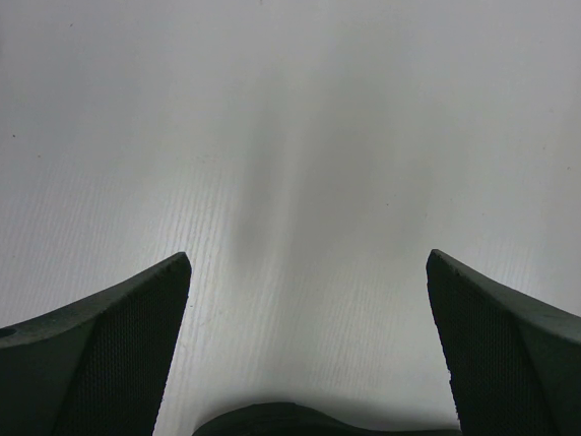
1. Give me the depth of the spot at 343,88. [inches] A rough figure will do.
12 inches.
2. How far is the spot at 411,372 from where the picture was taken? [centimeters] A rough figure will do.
33 centimeters.
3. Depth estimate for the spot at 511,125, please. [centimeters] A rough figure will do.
33 centimeters.
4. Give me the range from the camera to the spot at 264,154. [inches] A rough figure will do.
12 inches.
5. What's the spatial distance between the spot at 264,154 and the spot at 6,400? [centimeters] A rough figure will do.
26 centimeters.
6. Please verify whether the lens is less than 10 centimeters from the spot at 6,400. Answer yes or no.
Yes.
